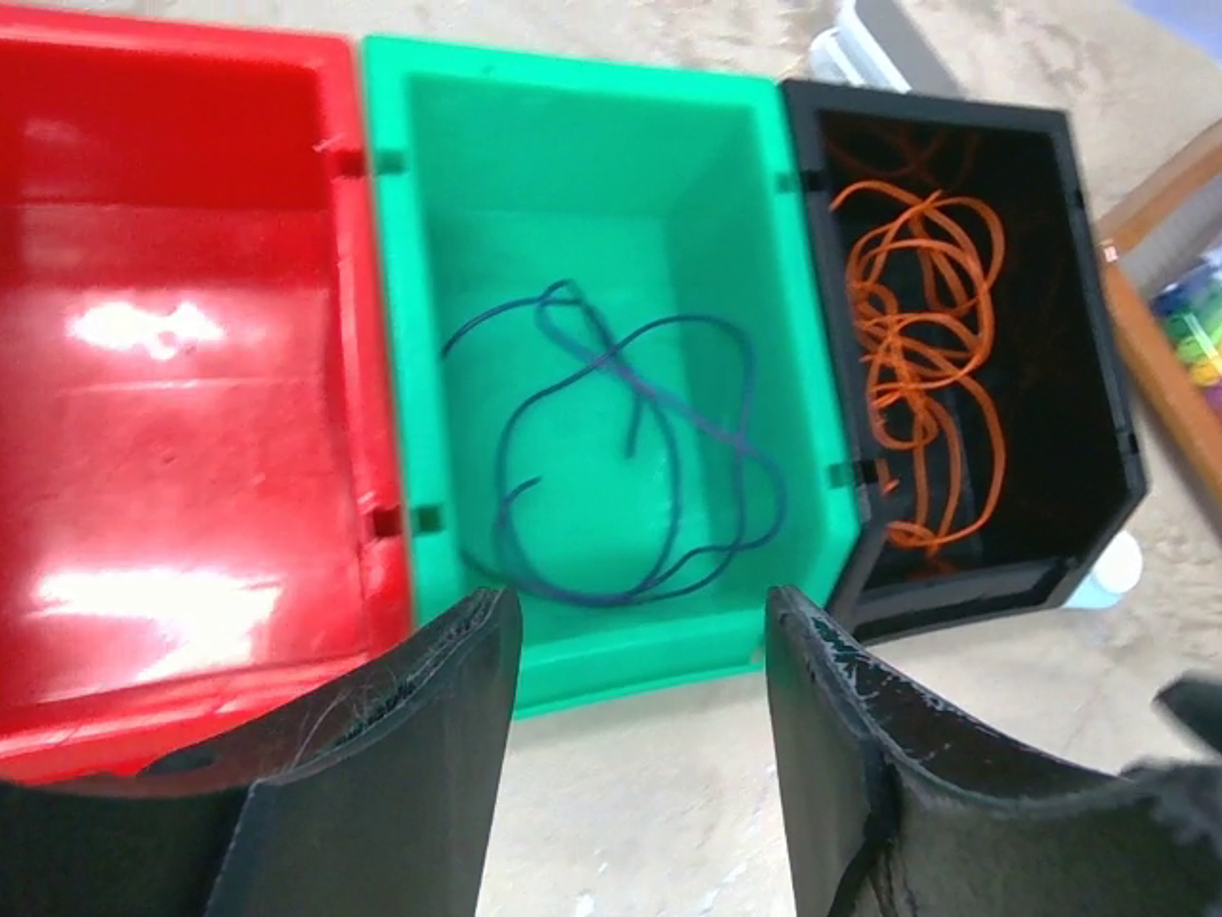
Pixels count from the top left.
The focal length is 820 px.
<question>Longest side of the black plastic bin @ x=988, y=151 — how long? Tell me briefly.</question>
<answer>18.3cm or so.</answer>
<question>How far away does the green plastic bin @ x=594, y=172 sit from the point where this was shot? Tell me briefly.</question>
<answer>Somewhere near 27.0cm.</answer>
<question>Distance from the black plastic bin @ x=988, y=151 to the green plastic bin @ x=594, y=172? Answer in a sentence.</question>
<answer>I'd say 14.5cm.</answer>
